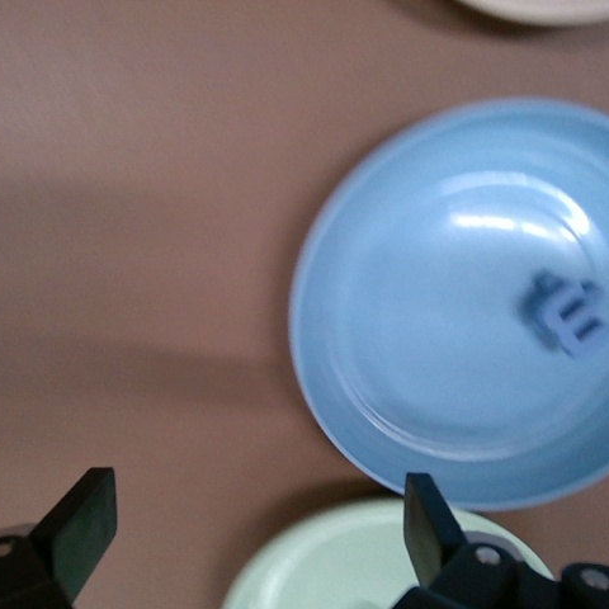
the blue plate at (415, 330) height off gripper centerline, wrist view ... 4.4 centimetres up
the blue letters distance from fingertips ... 17.8 centimetres
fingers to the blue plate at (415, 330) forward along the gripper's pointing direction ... 9.0 centimetres
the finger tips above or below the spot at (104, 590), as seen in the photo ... above
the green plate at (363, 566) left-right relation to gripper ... right
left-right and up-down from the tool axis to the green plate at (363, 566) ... 5.2 centimetres right, then 9.9 centimetres down
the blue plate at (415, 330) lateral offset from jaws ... 7.3 centimetres right
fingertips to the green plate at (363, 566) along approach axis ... 11.4 centimetres
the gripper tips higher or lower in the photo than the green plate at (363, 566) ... higher
